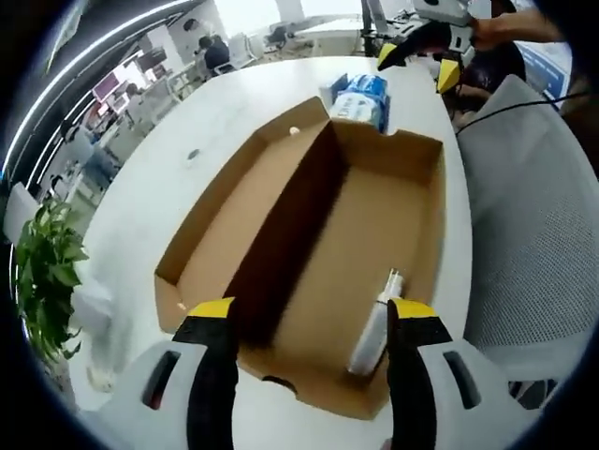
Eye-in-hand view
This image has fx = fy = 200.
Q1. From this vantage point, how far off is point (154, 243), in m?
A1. I'd say 0.31 m.

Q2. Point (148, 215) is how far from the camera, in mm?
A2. Close to 357 mm.

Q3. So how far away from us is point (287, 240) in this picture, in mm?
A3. Looks like 220 mm.

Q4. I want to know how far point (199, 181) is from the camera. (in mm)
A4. I'd estimate 367 mm.

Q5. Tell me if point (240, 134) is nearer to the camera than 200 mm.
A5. no

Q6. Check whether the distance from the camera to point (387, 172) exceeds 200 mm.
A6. yes

